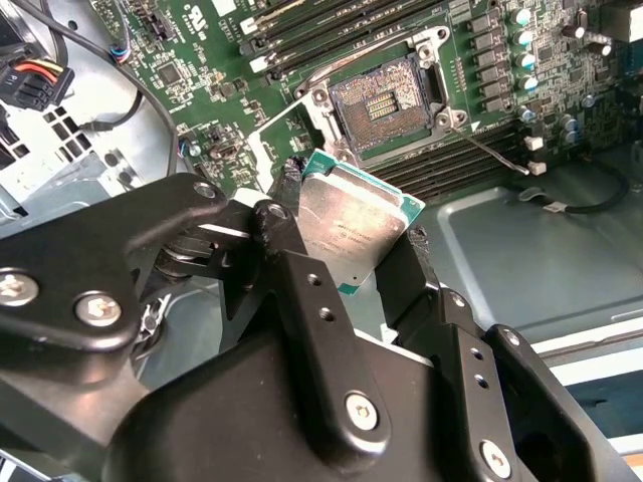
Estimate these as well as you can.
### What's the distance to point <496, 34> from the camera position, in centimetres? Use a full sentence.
The distance from the camera to point <496, 34> is 24.0 cm.

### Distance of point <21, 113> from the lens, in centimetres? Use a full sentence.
The camera is separated from point <21, 113> by 24.3 cm.

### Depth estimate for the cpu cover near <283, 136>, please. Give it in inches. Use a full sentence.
The distance from the camera to the cpu cover near <283, 136> is 11.1 in.

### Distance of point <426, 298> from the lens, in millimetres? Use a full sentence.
Point <426, 298> sits 122 mm from the camera.

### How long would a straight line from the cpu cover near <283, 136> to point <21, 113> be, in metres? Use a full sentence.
A straight line from the cpu cover near <283, 136> to point <21, 113> would be 0.163 m long.

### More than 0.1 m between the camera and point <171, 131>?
Yep.

